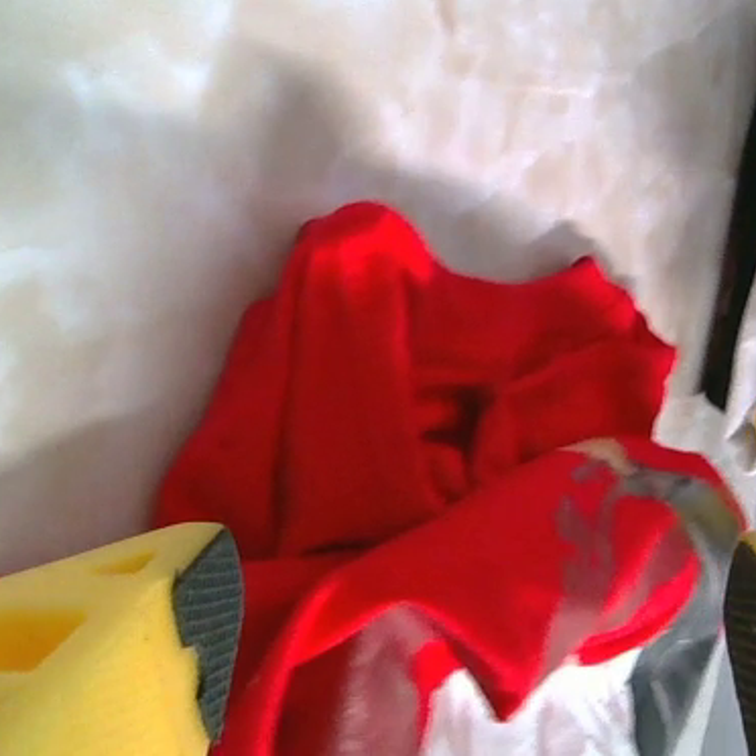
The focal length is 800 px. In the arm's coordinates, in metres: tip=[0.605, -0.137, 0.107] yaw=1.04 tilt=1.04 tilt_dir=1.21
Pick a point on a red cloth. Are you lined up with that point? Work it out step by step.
Red cloth: at (397, 405)
Spot straight below the gripper: (77, 405)
Offset right in the picture ~ 0.035 m
Offset up in the picture ~ -0.004 m
Picture right, in the arm's axes = (cos(yaw), sin(yaw)) = (cos(1.04), sin(1.04)) = (0.506, 0.862)
Picture up, in the arm's axes = (-sin(yaw), cos(yaw)) = (-0.862, 0.506)
Move = offset right * picture right + offset up * picture up = 0.035 * (0.506, 0.862) + (-0.004) * (-0.862, 0.506) = (0.021, 0.028) m
Goal = tip + move = (0.605, -0.137) + (0.021, 0.028) = (0.626, -0.109) m
Distance to move = sqrt(0.021**2 + 0.028**2) = 0.035 m
Lined up (within 0.02 m)? 0.035 >= 0.02, so no
